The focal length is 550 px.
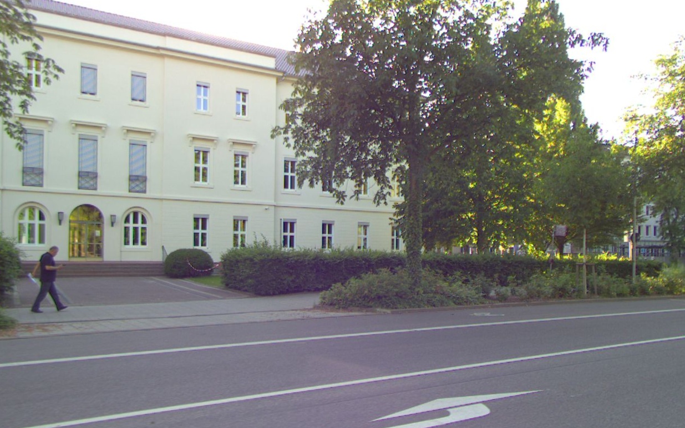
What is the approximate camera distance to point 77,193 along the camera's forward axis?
30129 millimetres

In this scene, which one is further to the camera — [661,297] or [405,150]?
[661,297]

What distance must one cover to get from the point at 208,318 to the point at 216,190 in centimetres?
2285

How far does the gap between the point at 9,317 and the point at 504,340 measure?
34.1ft

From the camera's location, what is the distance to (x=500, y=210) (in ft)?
94.3

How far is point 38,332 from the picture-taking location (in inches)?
394

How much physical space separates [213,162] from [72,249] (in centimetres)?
977

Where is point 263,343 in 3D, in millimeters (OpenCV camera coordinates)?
(-1294, 2018, 8706)

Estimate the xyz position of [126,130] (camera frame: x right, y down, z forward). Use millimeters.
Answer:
(-12729, -4759, 31770)

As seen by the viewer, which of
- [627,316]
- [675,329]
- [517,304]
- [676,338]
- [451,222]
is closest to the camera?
[676,338]

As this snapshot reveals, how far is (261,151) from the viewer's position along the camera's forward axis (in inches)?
1431

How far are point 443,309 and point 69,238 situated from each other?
2935 centimetres

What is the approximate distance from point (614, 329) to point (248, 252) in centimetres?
1261

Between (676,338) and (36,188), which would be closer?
(676,338)

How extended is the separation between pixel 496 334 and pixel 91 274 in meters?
22.7

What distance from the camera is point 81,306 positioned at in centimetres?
1474

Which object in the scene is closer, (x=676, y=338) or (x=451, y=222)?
(x=676, y=338)

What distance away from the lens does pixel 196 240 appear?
33.9 metres

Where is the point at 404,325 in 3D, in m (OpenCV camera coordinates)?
(1.26, 2.22, 11.24)

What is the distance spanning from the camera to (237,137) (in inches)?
1383

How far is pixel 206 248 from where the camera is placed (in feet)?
111

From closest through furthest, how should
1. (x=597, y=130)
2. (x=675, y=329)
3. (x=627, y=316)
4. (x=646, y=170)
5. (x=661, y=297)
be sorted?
(x=675, y=329) < (x=627, y=316) < (x=661, y=297) < (x=646, y=170) < (x=597, y=130)

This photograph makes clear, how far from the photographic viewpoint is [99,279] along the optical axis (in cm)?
2384
